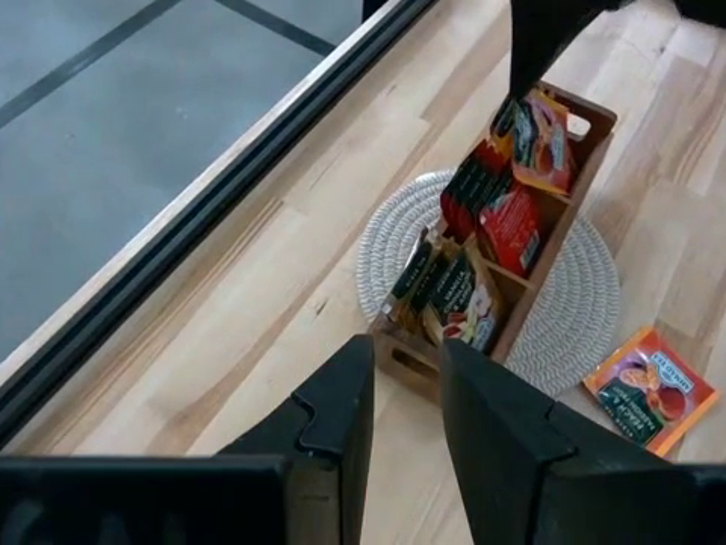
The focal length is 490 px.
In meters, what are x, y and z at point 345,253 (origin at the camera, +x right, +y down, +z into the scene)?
(-0.013, -0.014, 0.376)

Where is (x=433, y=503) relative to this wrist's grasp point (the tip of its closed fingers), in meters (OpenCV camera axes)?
(0.031, 0.121, 0.187)

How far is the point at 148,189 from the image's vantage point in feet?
4.625

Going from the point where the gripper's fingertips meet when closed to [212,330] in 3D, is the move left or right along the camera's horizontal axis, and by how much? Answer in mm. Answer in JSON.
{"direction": "left", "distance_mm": 117}

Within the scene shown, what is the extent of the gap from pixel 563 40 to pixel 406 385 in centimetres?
22.8

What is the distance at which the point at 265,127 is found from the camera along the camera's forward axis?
408 mm

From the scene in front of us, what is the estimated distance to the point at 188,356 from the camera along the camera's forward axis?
33.4 cm

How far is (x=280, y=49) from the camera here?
1.707 metres

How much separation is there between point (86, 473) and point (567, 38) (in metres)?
0.307

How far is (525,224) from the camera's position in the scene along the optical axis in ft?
1.093

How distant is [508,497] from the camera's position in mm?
69

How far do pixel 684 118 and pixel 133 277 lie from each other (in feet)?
1.658

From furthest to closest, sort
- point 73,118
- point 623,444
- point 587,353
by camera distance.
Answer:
point 73,118 → point 587,353 → point 623,444

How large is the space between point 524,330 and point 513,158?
0.121m

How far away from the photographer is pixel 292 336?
343 mm

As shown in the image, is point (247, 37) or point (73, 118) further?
point (247, 37)

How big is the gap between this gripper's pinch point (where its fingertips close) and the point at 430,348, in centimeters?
16.3

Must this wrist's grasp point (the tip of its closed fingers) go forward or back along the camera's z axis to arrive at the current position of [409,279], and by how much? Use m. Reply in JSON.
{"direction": "forward", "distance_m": 0.172}

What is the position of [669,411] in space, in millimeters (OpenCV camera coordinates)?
(206, 93, 323)

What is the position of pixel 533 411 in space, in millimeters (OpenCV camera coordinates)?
(25, 20, 71)

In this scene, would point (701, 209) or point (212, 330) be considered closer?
point (212, 330)

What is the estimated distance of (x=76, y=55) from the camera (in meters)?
1.660

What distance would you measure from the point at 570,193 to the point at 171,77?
5.259 feet

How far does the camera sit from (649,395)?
1.071 feet

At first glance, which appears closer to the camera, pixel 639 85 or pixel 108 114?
pixel 639 85

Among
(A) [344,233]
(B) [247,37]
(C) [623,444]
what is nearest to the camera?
(C) [623,444]

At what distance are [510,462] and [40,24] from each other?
7.230ft
